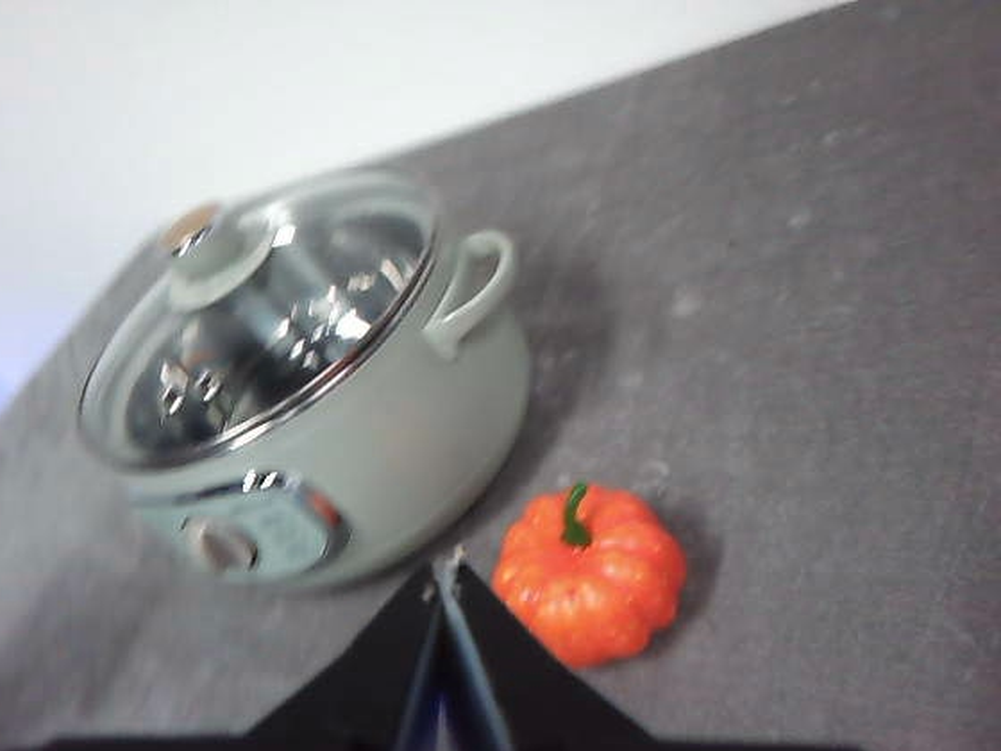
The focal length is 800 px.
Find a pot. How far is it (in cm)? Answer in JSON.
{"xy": [311, 419], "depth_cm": 37.0}
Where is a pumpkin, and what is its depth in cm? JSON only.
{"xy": [588, 571], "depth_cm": 33.7}
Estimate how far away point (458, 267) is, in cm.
40.8
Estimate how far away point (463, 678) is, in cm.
9.9
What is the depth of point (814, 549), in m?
0.353
